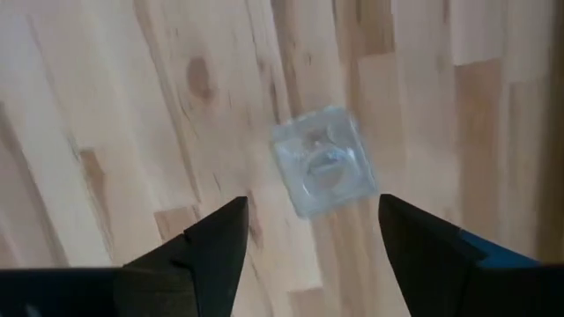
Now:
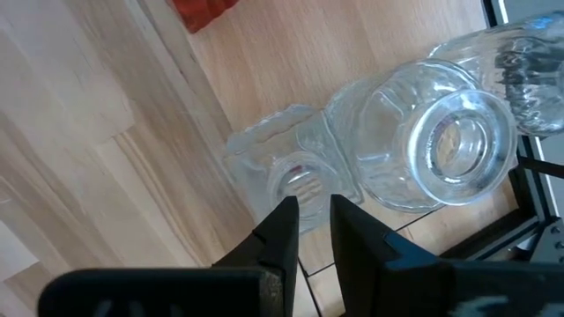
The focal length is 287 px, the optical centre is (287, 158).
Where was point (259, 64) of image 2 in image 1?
out of view
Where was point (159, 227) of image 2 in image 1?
hidden
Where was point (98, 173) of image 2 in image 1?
hidden
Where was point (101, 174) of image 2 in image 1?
hidden
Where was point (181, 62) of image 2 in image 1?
[516, 170]
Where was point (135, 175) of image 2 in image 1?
hidden
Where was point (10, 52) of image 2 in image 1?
[397, 124]
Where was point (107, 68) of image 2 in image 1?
[459, 156]
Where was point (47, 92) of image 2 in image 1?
[404, 161]
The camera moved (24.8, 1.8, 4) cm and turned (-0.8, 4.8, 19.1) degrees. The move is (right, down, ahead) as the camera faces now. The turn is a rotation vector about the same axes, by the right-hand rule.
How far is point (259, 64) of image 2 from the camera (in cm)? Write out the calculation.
Match in image 1: out of view, so can't triangulate
Depth by eye ~ 18.4 cm
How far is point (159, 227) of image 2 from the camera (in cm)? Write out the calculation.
Match in image 1: hidden, so can't triangulate
Depth by eye ~ 24.1 cm
